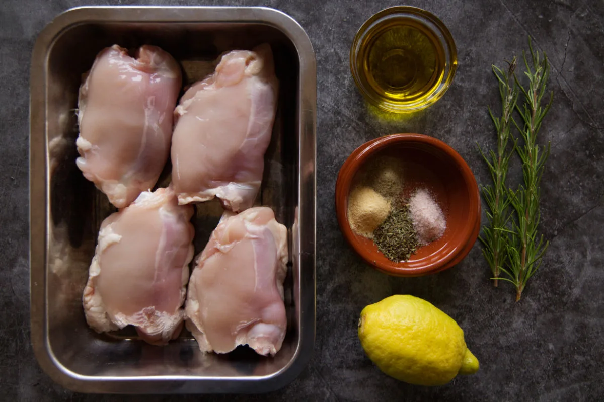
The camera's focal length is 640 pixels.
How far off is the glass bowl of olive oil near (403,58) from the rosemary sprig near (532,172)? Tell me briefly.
Close to 13 cm.

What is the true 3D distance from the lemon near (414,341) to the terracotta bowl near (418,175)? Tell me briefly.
~12 cm

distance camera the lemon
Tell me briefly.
About 42 cm.

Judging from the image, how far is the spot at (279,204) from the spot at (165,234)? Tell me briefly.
Best guess: 9 cm.

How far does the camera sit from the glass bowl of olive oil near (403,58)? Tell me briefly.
Estimated at 48 cm.

